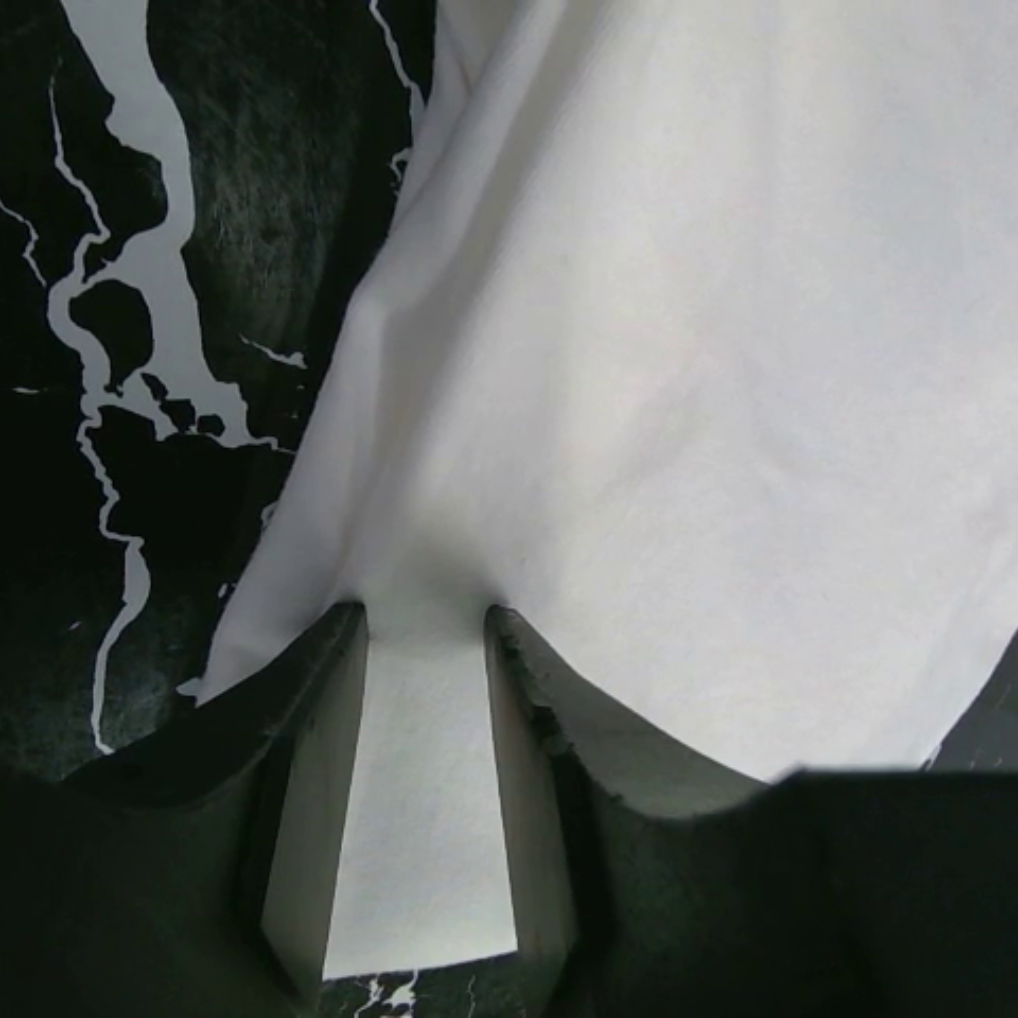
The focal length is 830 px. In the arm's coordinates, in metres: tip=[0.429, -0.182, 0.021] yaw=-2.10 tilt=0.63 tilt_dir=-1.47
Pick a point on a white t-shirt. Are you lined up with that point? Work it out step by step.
White t-shirt: at (722, 382)
Where the gripper would land if lowered vertically: (416, 623)
Offset right in the picture ≈ 0.060 m
Offset up in the picture ≈ 0.038 m
Picture right, in the arm's axes = (cos(yaw), sin(yaw)) = (cos(-2.10), sin(-2.10)) = (-0.505, -0.863)
Picture up, in the arm's axes = (-sin(yaw), cos(yaw)) = (0.863, -0.505)
Move = offset right × picture right + offset up × picture up = 0.060 × (-0.505, -0.863) + 0.038 × (0.863, -0.505) = (0.002, -0.071) m
New position = tip + move = (0.429, -0.182) + (0.002, -0.071) = (0.431, -0.253) m
Length of the move = √(0.002² + (-0.071)²) = 0.071 m
Lined up (within 0.02 m)? 0.071 ≥ 0.02, so no
